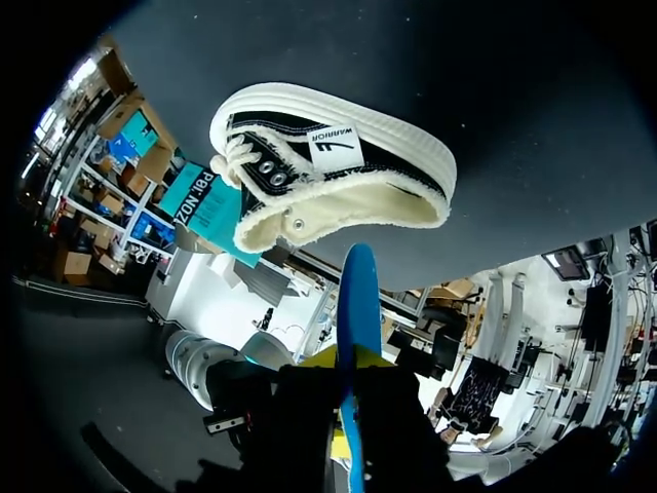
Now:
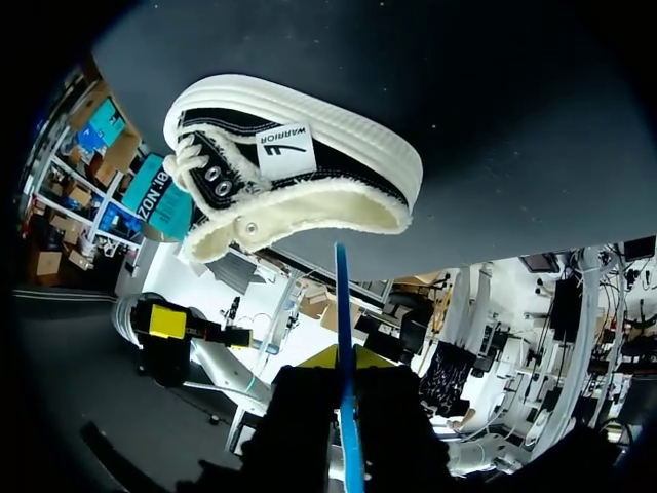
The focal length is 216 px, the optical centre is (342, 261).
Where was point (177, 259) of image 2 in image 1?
[210, 270]
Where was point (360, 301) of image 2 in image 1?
[394, 314]
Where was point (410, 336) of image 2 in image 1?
[442, 351]
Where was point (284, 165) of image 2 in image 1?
[335, 160]
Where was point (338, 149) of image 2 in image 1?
[382, 147]
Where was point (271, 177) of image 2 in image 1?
[323, 170]
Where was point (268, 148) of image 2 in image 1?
[319, 145]
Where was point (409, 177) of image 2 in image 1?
[445, 172]
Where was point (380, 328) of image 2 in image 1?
[412, 343]
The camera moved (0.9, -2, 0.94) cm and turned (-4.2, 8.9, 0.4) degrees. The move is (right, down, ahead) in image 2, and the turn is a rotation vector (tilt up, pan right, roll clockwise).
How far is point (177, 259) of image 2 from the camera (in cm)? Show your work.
Match in image 1: (210, 270)
Lens distortion: too large to triangulate
Depth by eye ≈ 297.6 cm
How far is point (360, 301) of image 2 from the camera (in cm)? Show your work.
Match in image 1: (394, 314)
Lens distortion: small
With the camera's turn undone = (394, 314) rotated by (4.2, -8.9, -0.4) degrees = (359, 296)
Disparity in y = 296 − 301 = -5 px, too small to triangulate
Depth by eye ≈ 146.4 cm
